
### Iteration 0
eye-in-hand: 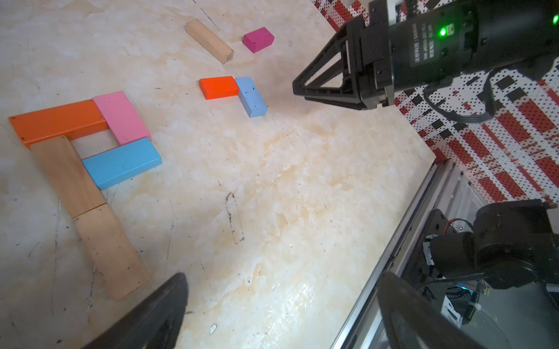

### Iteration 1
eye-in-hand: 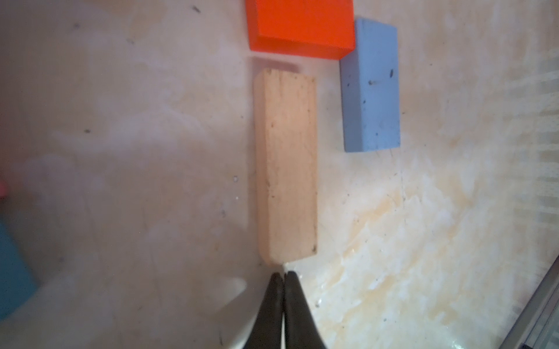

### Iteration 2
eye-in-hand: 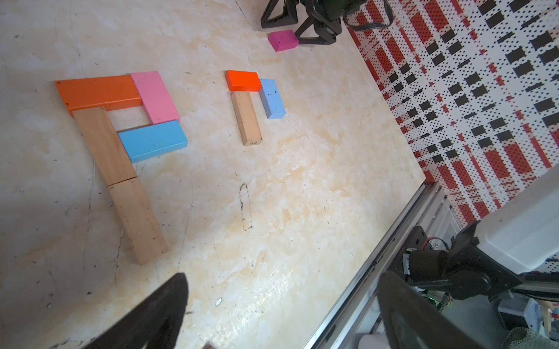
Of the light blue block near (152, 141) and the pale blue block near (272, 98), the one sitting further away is the pale blue block.
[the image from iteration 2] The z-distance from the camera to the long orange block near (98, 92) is 19.6 centimeters.
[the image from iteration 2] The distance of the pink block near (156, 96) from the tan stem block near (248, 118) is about 11.2 centimeters.
